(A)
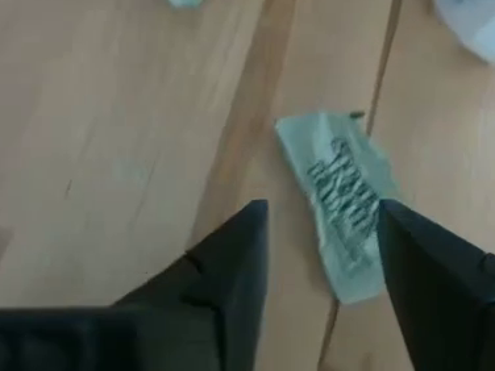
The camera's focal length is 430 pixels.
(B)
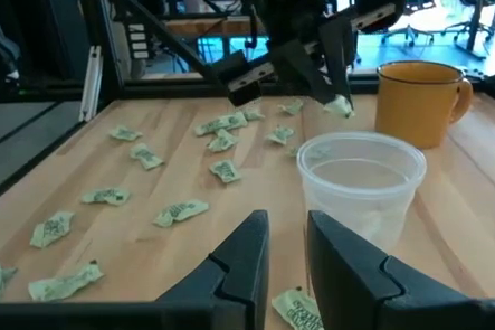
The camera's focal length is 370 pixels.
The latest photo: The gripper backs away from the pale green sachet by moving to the right.
